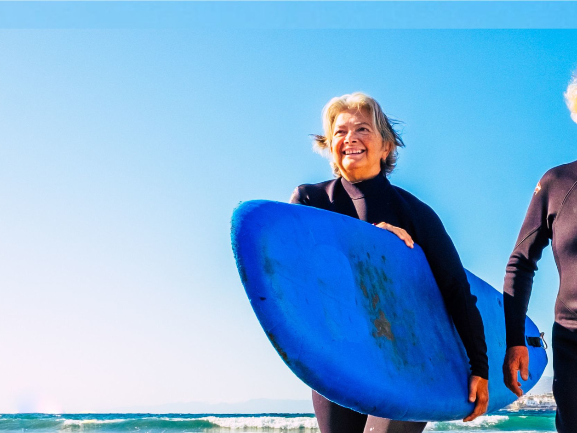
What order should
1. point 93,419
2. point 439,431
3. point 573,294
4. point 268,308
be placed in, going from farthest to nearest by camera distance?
point 93,419 → point 439,431 → point 573,294 → point 268,308

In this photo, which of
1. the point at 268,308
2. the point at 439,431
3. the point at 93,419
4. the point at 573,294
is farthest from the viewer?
the point at 93,419

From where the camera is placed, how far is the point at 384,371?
6.15ft

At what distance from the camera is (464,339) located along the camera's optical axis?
229 cm

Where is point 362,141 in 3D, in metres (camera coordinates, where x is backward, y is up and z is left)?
(-2.24, 0.25, -0.25)

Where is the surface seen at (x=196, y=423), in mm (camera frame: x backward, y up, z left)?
(-16736, -5157, 2306)

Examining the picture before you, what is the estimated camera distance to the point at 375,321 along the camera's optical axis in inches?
79.1

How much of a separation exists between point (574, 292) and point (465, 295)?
1.23ft

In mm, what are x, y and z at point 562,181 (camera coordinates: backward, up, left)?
(-2214, 114, -909)

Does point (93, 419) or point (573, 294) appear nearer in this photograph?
point (573, 294)

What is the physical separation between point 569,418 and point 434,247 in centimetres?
68

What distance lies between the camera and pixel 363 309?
1.99 m

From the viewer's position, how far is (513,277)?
2.26 meters

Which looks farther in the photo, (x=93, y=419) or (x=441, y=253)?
(x=93, y=419)

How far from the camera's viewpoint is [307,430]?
1474 centimetres

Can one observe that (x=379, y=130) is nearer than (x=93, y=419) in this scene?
Yes

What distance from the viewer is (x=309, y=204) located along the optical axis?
7.41 ft

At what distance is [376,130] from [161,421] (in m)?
17.2

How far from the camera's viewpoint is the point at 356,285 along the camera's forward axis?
2.03 metres

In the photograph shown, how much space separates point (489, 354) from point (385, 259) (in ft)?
2.77

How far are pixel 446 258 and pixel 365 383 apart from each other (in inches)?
28.3

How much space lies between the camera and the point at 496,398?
2.55 meters

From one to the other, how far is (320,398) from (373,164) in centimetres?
78
